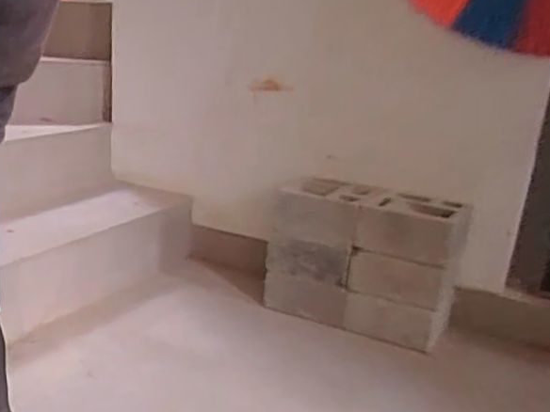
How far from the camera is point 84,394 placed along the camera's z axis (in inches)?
44.57

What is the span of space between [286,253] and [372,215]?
212 mm

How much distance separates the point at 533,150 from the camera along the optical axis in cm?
137.3

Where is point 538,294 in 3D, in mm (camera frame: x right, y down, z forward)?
(528, 188, 1392)

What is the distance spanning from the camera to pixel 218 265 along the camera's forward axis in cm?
156.1

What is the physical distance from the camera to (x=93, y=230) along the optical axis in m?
1.686

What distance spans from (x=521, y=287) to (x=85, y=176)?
1130mm

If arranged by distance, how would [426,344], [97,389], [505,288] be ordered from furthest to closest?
[505,288], [426,344], [97,389]

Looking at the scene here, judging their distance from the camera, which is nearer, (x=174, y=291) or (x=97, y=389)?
(x=97, y=389)

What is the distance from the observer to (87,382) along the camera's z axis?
1.171 meters

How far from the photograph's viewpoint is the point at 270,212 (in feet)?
5.093

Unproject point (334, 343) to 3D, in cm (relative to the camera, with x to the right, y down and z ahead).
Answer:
(12.7, 30.2, 140.7)

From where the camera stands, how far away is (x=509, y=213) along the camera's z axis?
1480 mm

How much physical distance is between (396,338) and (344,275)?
17.1cm

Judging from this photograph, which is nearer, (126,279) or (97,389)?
(97,389)

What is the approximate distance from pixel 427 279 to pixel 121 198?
0.840 m

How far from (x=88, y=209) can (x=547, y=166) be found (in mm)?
1104

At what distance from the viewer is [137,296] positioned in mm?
1533

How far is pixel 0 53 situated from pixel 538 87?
135.6cm

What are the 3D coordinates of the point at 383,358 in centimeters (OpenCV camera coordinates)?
(22.4, 32.4, 136.9)

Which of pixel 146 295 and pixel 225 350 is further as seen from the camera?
pixel 146 295

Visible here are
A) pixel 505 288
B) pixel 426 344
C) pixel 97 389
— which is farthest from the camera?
pixel 505 288

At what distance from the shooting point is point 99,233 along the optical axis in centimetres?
168.3
